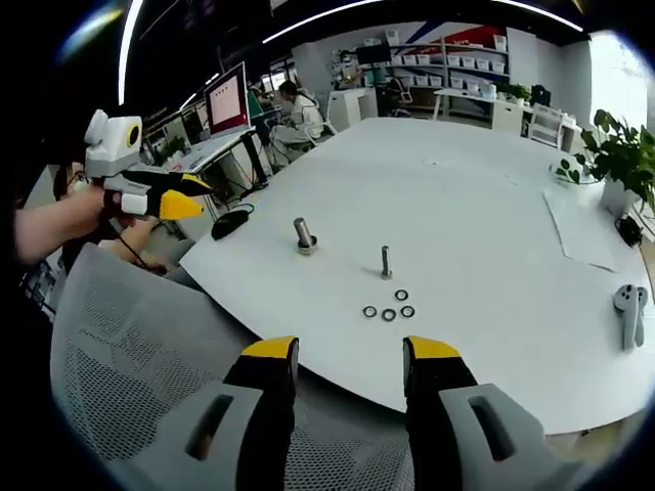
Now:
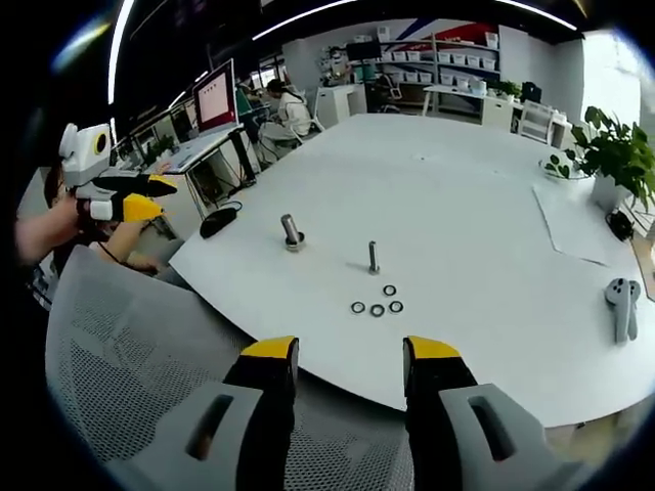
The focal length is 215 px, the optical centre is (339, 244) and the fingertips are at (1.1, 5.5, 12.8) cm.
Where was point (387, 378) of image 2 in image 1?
[388, 380]
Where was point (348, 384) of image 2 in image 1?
[351, 385]
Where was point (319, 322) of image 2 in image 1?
[329, 326]
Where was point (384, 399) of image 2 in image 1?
[385, 400]
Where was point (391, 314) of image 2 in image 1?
[402, 319]
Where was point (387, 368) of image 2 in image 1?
[389, 370]
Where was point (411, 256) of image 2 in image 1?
[423, 261]
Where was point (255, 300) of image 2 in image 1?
[266, 302]
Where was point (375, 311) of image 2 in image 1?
[387, 316]
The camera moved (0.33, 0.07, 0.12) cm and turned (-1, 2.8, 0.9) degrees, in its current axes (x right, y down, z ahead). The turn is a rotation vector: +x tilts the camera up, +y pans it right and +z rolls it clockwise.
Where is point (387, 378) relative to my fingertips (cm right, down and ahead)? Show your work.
Same point in image 1: (388, 380)
Lens distortion: too large to triangulate
Estimated depth ≈ 20.8 cm
Right of the camera ≈ 5.5 cm
Down from the camera ≈ 15.5 cm
From the fingertips = (right, down, depth) - fingertips = (5.5, 15.5, 20.8) - (1.1, 5.5, 12.8) = (4.4, 10.0, 8.0) cm
Between the fingers? no
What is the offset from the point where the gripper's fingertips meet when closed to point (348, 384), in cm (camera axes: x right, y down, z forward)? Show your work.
Same point in image 1: (351, 385)
Lens distortion: too large to triangulate
Estimated depth ≈ 21.1 cm
Right of the camera ≈ 1.0 cm
Down from the camera ≈ 16.2 cm
From the fingertips = (right, down, depth) - fingertips = (1.0, 16.2, 21.1) - (1.1, 5.5, 12.8) = (-0.1, 10.7, 8.3) cm
Between the fingers? no
